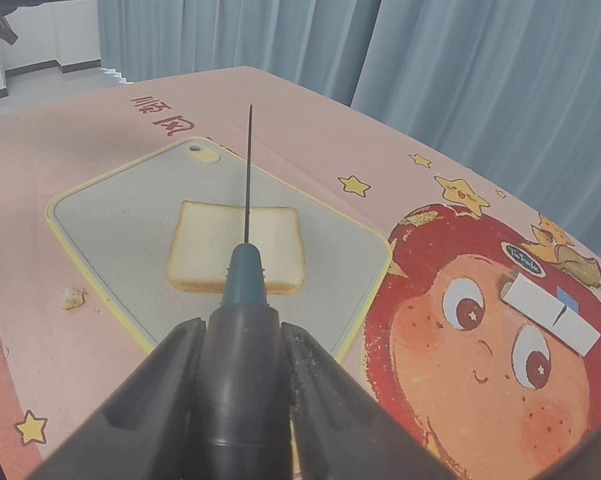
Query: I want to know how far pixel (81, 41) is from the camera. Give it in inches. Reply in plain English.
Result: Roughly 74.0 inches.
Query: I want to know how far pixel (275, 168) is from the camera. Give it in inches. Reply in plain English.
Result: Roughly 12.2 inches.
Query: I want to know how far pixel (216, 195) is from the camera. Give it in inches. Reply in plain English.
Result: Roughly 9.9 inches.
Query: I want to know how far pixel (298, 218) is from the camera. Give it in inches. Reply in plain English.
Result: Roughly 9.5 inches.
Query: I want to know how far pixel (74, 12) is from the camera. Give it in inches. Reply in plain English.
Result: Roughly 64.2 inches.
